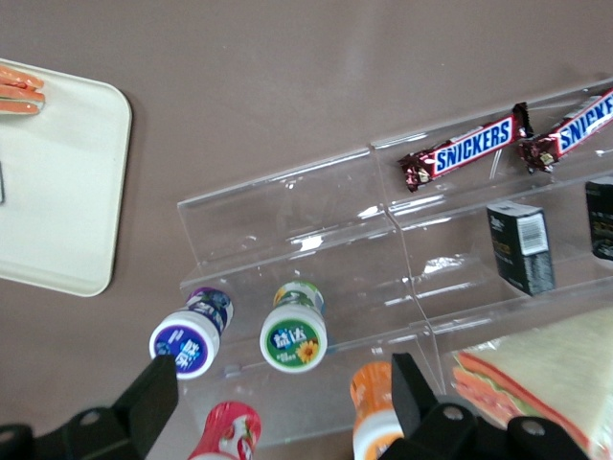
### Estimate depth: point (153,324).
49 cm

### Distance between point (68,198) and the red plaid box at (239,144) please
The camera can't see the red plaid box from here.

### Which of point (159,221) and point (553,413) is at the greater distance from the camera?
point (159,221)

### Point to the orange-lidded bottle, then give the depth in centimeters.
(375,406), 27 cm

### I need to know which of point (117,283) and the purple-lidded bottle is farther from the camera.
point (117,283)

